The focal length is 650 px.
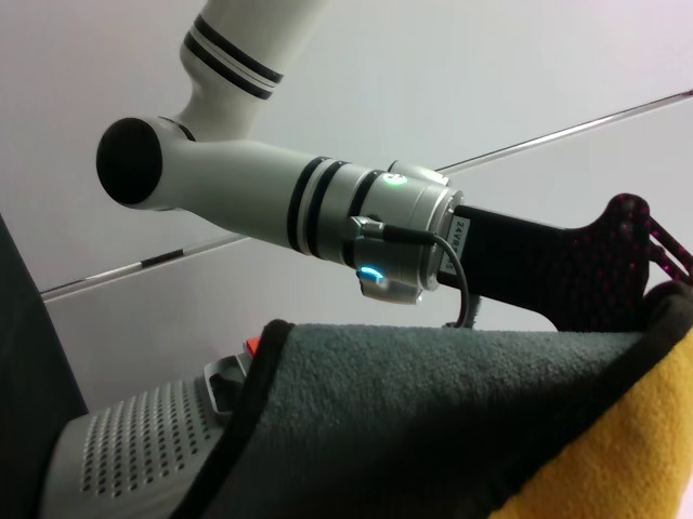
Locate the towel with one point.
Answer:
(433, 422)

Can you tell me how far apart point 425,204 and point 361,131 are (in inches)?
14.51

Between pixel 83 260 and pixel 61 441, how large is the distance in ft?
0.626

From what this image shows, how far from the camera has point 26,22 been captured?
0.564m

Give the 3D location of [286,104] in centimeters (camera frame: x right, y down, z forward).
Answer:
(-6.7, -15.9, 66.0)

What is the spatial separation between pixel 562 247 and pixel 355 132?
41.0 cm

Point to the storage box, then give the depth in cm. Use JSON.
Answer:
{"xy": [140, 449], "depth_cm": 46.0}

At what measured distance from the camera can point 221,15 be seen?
0.378 m

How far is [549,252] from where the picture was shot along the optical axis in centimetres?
31.9

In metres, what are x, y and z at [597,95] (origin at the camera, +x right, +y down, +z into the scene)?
(0.287, -0.197, 0.779)

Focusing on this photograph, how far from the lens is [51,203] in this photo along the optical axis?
60.8cm

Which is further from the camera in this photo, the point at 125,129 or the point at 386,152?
the point at 386,152

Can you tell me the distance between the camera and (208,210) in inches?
15.72

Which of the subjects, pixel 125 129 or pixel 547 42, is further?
pixel 547 42

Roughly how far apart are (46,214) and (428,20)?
426mm

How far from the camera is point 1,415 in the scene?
0.437m

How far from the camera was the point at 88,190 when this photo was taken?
616 millimetres

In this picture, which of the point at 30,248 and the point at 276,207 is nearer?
the point at 276,207

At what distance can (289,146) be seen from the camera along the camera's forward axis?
67.1 centimetres
